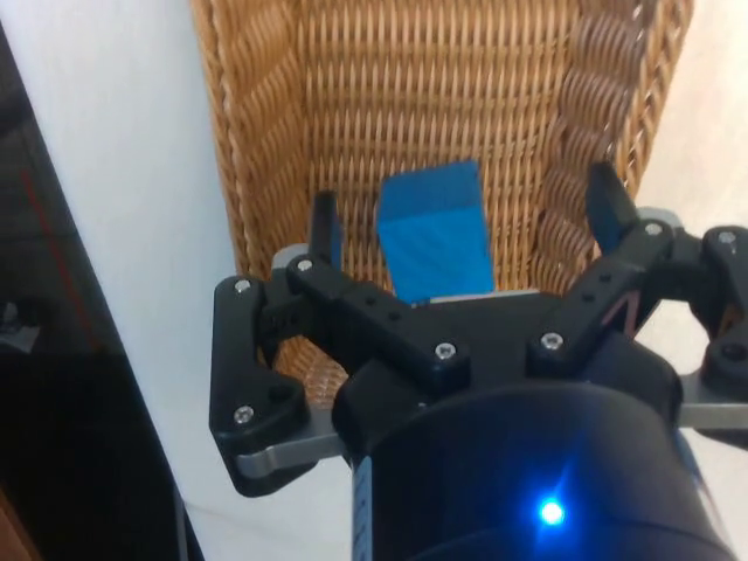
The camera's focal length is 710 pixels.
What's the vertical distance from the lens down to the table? 35.1 centimeters
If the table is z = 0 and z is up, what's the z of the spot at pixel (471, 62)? 1.5 centimeters
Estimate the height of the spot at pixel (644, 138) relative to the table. 6.0 centimeters
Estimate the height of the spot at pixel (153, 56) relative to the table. 0.0 centimeters
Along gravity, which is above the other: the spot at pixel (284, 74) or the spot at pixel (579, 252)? the spot at pixel (579, 252)
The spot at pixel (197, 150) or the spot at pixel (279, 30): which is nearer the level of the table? the spot at pixel (197, 150)
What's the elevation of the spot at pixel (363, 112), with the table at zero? 1.7 centimeters
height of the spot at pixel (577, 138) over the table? 3.0 centimeters
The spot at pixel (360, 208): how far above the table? 1.7 centimeters
